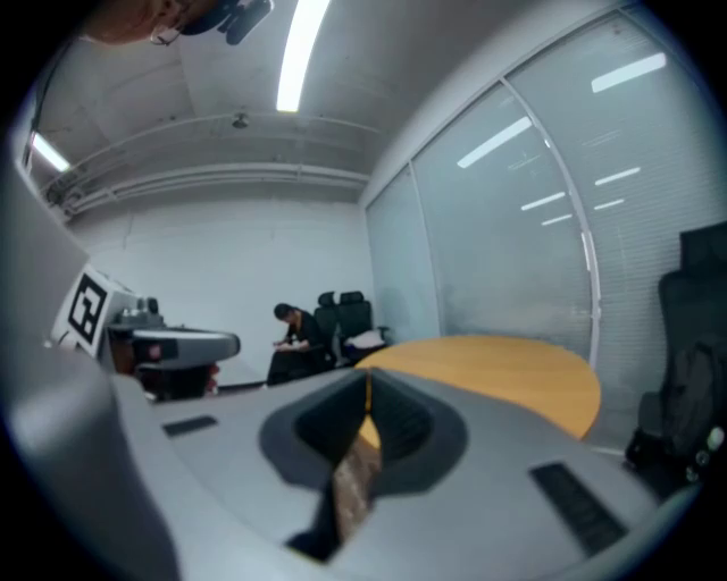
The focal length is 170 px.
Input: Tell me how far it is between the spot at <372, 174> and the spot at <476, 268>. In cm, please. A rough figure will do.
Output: Around 194 centimeters.
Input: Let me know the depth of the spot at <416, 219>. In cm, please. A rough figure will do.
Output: Around 151 centimeters.
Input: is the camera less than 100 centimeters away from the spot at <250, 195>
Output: No.
